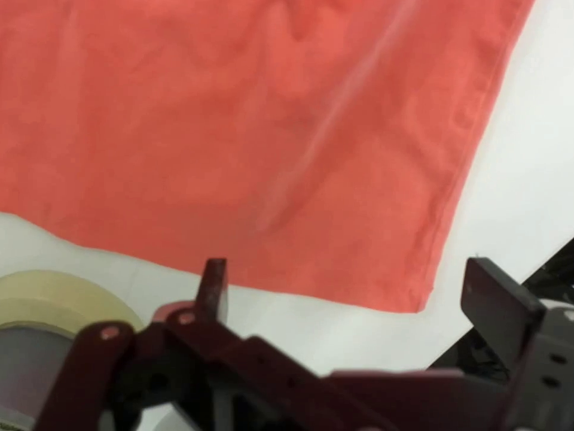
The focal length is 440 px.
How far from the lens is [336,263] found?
244 mm

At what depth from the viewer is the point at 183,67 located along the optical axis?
0.194 meters

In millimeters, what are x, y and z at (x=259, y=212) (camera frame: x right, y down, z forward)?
(-14, -2, 228)

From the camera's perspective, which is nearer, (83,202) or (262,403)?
(262,403)

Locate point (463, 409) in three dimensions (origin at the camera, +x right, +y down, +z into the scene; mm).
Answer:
(34, 38, 88)

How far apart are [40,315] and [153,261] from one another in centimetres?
7.0

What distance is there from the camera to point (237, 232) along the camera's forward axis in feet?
0.765

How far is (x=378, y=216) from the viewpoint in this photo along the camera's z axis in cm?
23.0

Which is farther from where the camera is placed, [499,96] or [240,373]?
[499,96]

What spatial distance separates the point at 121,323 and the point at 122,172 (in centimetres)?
12.5

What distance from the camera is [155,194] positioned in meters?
0.223

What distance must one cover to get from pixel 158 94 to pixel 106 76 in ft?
0.080

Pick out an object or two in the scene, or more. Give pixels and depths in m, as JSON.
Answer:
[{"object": "sweatshirt", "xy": [341, 239], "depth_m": 0.237}]

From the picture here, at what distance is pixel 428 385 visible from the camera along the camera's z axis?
0.095m

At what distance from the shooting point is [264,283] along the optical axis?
24.9 cm

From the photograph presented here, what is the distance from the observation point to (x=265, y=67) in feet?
0.636

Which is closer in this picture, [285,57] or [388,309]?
[285,57]

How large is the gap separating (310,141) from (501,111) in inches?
3.51
